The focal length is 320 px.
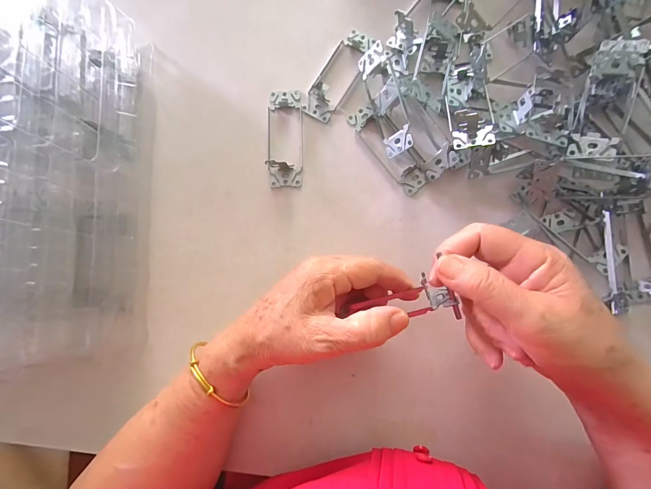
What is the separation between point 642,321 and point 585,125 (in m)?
0.185

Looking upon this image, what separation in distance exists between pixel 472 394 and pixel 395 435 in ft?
0.260

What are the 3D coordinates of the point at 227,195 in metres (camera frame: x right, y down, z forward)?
(-0.104, -0.052, 0.339)

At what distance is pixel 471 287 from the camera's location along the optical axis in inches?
7.86

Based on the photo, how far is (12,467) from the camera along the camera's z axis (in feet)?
1.952

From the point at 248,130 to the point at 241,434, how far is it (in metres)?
0.304

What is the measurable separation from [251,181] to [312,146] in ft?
0.242

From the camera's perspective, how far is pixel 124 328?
0.316 m

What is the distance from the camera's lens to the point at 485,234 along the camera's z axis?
21.5 cm

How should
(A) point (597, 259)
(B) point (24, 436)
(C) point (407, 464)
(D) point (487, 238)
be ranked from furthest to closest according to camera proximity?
1. (B) point (24, 436)
2. (A) point (597, 259)
3. (C) point (407, 464)
4. (D) point (487, 238)

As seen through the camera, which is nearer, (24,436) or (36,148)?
(36,148)

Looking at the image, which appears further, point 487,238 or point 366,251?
point 366,251

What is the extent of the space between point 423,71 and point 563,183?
0.574 ft

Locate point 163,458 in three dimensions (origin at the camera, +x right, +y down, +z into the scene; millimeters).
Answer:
(-125, 164, 245)

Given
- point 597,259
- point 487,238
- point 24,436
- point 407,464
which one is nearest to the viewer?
point 487,238

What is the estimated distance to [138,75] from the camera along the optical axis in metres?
0.360

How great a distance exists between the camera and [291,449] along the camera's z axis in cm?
29.7

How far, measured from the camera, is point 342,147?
33.4 cm

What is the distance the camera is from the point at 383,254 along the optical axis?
12.42 inches

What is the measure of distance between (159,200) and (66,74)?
12.9cm

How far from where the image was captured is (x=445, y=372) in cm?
29.2

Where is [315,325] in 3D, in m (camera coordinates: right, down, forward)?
(-0.007, 0.056, 0.220)

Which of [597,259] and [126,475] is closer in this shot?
[126,475]
